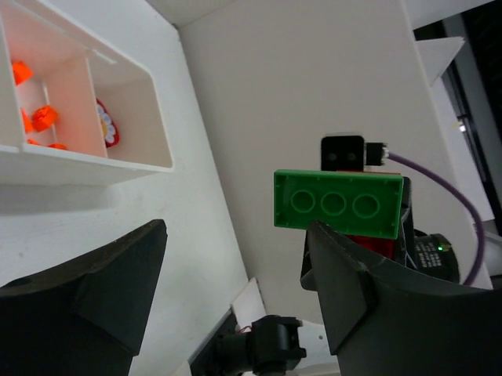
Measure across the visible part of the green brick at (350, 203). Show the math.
Actual size ≈ 6.4 cm
Edges: (275, 200), (400, 206)
Apparent size = sqrt((400 - 275)^2 + (206 - 200)^2) = 125 px
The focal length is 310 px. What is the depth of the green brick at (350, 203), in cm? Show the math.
Depth = focal length * actual size / apparent size = 310 * 6.4 / 125 = 15.9 cm
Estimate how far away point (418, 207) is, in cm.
70.8
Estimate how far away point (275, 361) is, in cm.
46.7
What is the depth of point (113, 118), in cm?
40.8
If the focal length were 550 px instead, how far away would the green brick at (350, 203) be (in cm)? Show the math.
Depth = focal length * actual size / apparent size = 550 * 6.4 / 125 = 28.2 cm
